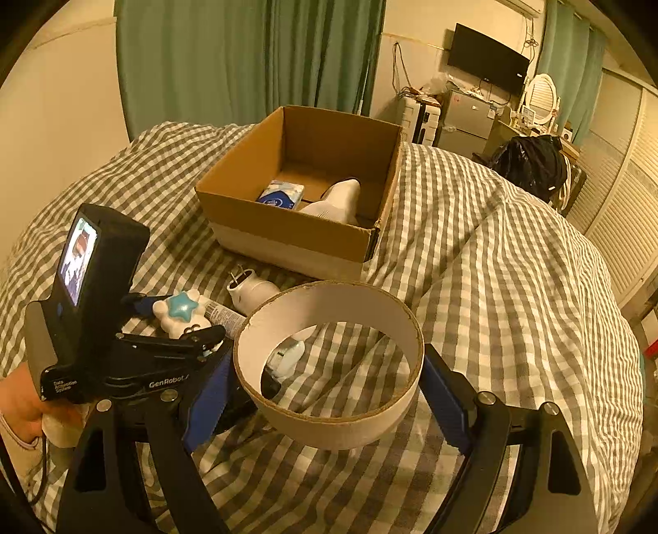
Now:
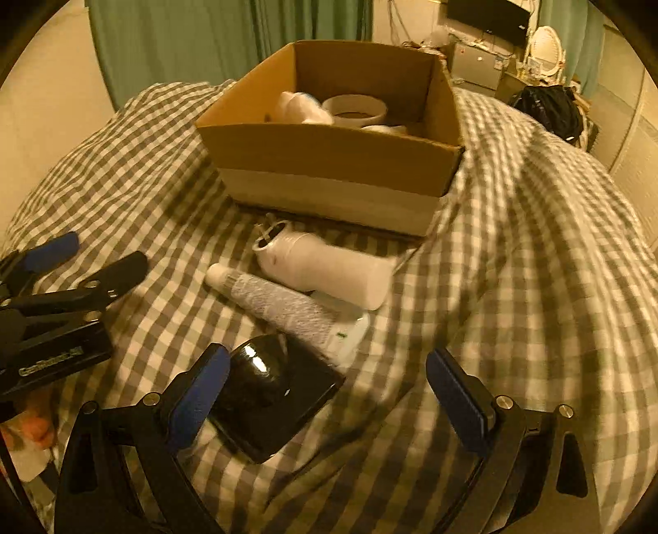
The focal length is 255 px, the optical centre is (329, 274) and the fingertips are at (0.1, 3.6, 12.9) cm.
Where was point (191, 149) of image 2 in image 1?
[190, 196]
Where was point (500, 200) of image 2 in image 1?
[436, 259]
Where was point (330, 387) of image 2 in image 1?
[268, 390]
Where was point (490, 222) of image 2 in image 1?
[420, 278]
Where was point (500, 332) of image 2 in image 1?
[385, 358]
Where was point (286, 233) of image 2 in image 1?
[250, 280]
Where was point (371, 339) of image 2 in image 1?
[306, 361]
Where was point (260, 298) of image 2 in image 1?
[228, 323]
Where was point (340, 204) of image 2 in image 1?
[293, 260]
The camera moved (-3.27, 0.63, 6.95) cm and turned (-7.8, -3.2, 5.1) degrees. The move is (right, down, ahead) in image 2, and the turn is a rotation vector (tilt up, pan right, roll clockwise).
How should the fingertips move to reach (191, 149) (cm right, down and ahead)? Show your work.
Match in image 1: (190, 196)
Lens distortion: too large to triangulate
Depth by eye ≈ 23.2 cm
Right of the camera ≈ -15.7 cm
Down from the camera ≈ -14.3 cm
Offset = (right, down, depth) − fingertips = (-15.7, -14.3, 23.2) − (0.1, 3.6, 12.9) = (-15.8, -17.9, 10.3) cm
Is that point where the fingertips would close? no
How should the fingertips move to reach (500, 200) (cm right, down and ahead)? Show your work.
Match in image 1: (436, 259)
Lens distortion: too large to triangulate
Depth by eye ≈ 20.6 cm
Right of the camera ≈ 17.3 cm
Down from the camera ≈ -7.5 cm
Offset = (right, down, depth) − fingertips = (17.3, -7.5, 20.6) − (0.1, 3.6, 12.9) = (17.2, -11.1, 7.7) cm
Is that point where the fingertips would close? no
